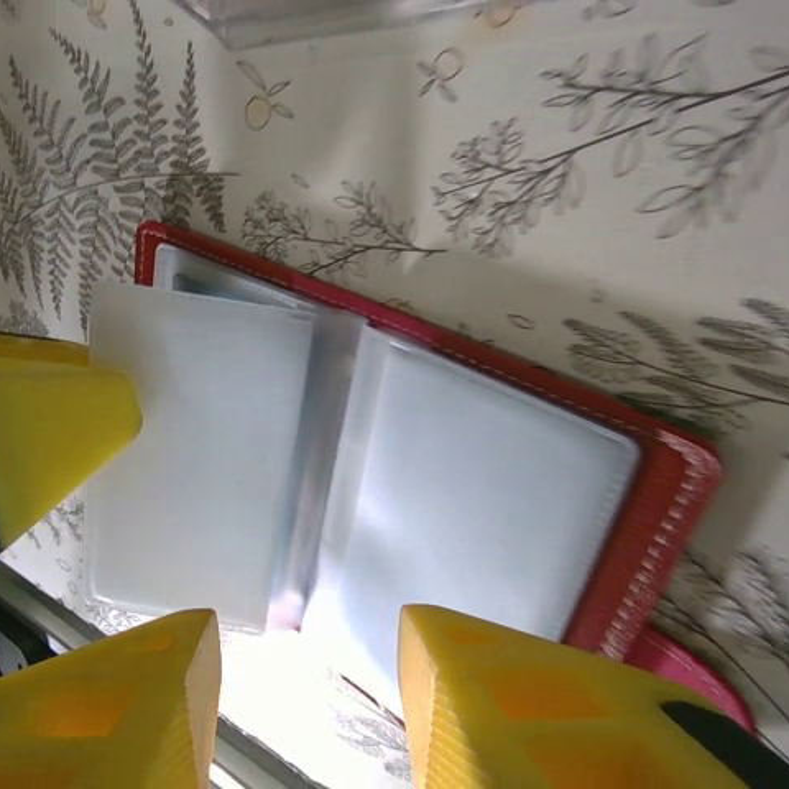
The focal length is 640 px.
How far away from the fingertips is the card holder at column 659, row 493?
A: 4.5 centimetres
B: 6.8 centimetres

B

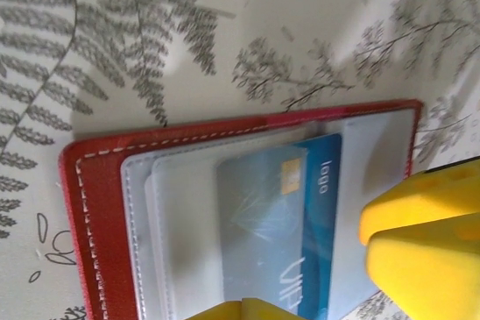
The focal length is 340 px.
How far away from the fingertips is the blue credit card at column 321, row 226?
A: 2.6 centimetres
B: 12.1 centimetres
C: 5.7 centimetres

C

